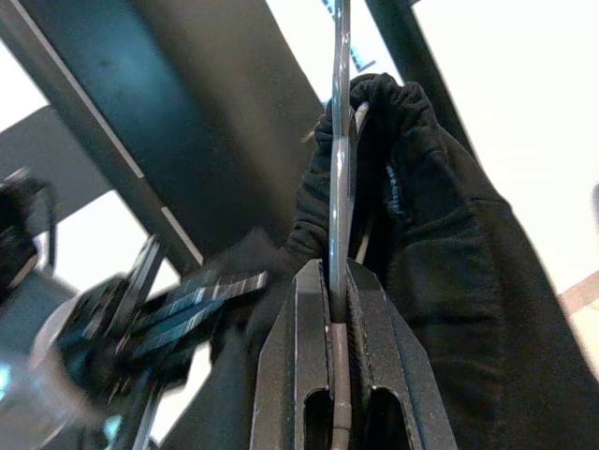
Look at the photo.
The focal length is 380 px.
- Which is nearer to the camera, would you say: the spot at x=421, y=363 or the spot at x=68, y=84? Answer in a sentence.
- Of the spot at x=421, y=363 and the spot at x=68, y=84, the shallower in depth is the spot at x=421, y=363.
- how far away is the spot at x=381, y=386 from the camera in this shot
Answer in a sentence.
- Measured from the camera, the spot at x=381, y=386 is 6.4 centimeters away.
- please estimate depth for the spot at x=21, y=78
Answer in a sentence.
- The camera is separated from the spot at x=21, y=78 by 81.2 centimeters.
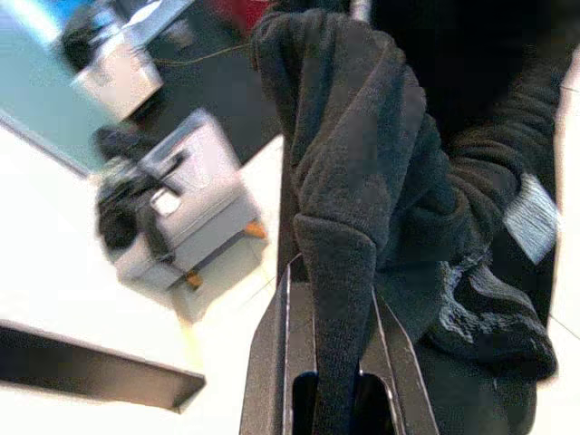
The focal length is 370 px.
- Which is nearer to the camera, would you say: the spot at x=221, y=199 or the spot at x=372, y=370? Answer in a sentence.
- Of the spot at x=221, y=199 and the spot at x=372, y=370, the shallower in depth is the spot at x=372, y=370.
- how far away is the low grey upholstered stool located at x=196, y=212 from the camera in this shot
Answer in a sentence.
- Measured from the camera, the low grey upholstered stool located at x=196, y=212 is 109.1 centimeters away.
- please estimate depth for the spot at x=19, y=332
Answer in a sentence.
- The camera is separated from the spot at x=19, y=332 by 80.1 centimeters.
